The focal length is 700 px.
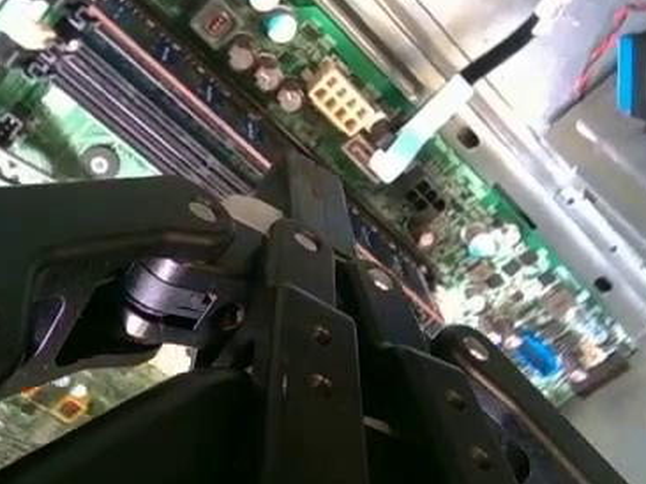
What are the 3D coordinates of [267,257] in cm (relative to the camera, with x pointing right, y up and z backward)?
(-0.9, -0.2, -11.4)

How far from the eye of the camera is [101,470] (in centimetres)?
6.7

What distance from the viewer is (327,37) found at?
19.8 centimetres

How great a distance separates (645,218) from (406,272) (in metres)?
0.066

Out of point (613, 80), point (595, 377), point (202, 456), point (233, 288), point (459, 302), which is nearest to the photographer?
point (202, 456)

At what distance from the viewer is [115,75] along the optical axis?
19.1cm

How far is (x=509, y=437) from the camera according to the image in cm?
10.8

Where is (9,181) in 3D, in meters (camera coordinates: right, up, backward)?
(-0.091, 0.018, -0.196)

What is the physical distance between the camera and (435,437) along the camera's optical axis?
85mm

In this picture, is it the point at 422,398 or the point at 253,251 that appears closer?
the point at 422,398

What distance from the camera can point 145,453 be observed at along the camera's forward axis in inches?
2.80

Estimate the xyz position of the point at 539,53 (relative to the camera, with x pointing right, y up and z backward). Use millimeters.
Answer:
(69, 60, -227)

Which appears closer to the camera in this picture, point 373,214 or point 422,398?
point 422,398

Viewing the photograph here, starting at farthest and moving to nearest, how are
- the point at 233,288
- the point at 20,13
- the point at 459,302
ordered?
the point at 459,302, the point at 20,13, the point at 233,288

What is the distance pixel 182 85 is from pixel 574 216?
155mm

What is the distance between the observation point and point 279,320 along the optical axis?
0.301ft

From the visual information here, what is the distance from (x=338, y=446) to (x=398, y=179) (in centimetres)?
15.3

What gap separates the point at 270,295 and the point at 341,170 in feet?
0.409

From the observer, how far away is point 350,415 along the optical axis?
8.1cm

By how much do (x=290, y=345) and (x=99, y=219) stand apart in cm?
3.2

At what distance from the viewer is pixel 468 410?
92mm

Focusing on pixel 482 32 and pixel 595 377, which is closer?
pixel 482 32

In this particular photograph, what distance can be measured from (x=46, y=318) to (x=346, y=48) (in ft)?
0.446
